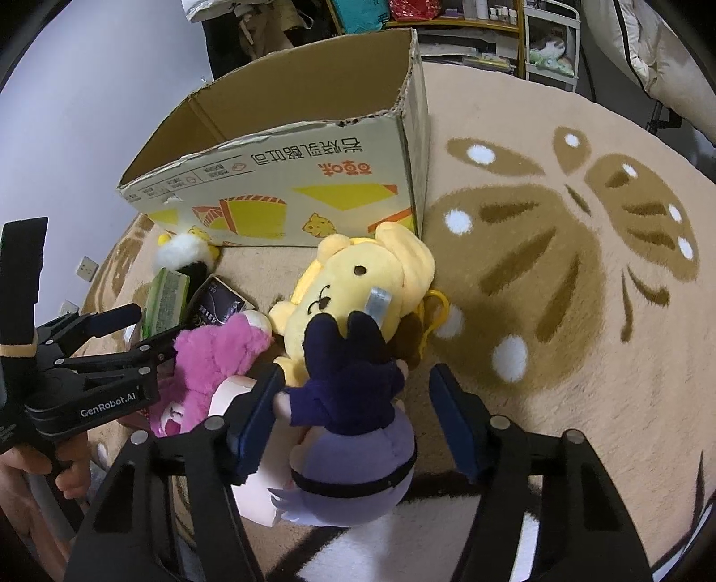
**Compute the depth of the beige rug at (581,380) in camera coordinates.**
about 0.12 m

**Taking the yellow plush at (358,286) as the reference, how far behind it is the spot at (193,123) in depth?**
about 0.08 m

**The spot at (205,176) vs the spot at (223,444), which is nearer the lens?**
the spot at (223,444)

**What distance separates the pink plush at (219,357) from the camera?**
about 0.14 m

